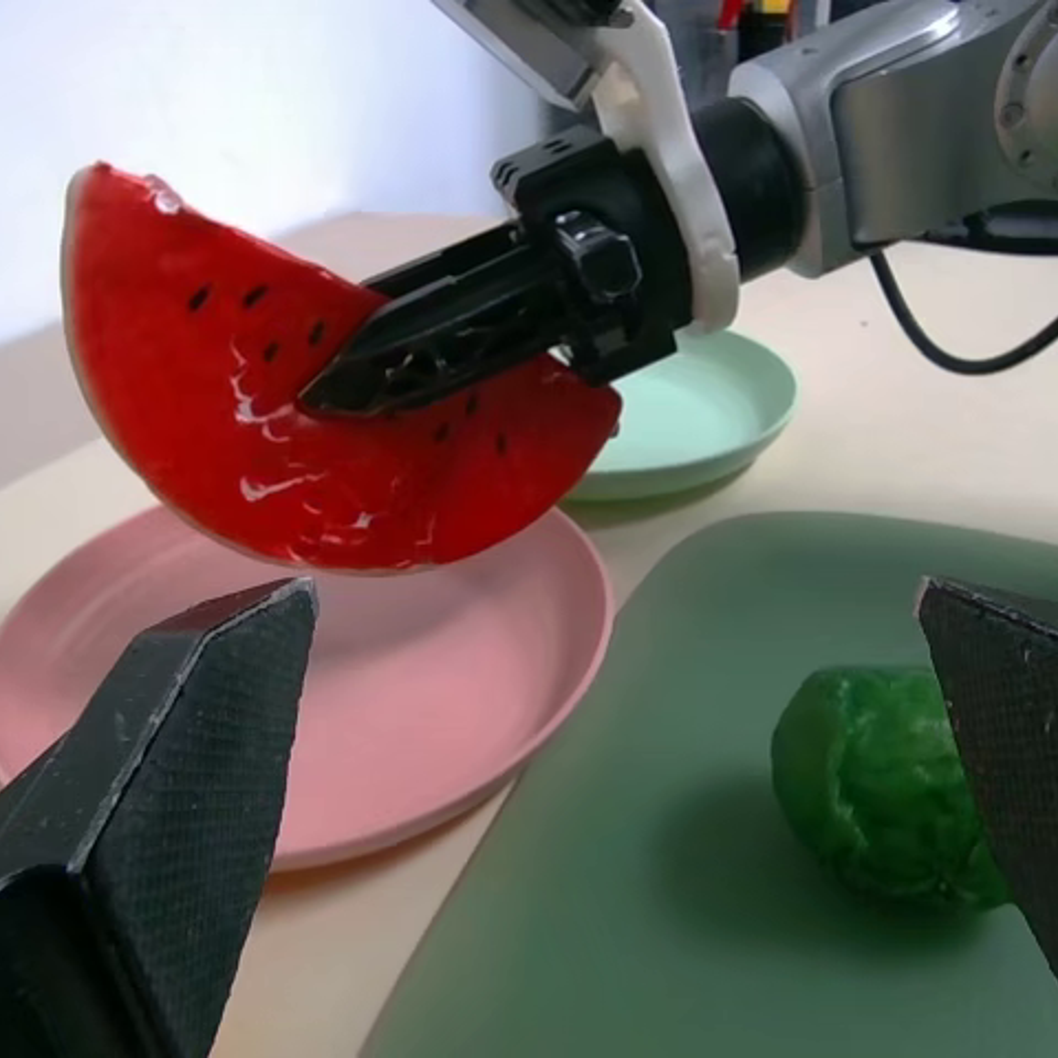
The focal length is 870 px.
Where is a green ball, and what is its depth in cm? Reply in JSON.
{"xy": [869, 772], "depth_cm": 17.9}
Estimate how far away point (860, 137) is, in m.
0.224
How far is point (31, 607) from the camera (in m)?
0.291
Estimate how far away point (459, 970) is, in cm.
19.0
